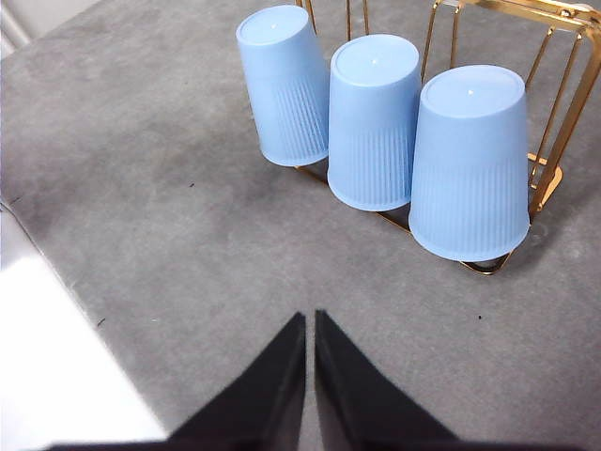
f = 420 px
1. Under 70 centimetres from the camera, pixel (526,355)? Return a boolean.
true
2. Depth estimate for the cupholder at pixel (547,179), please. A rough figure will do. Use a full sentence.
Seen from the camera, the cupholder at pixel (547,179) lies at a depth of 30 centimetres.
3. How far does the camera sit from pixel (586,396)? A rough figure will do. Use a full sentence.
Pixel (586,396) has a depth from the camera of 27 centimetres.
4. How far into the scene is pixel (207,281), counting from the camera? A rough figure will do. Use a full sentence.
The estimated depth of pixel (207,281) from the camera is 38 centimetres.
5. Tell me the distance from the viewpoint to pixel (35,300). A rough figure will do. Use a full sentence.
Along the camera's viewing axis, pixel (35,300) is 40 centimetres out.
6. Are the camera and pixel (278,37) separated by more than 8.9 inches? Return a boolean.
true
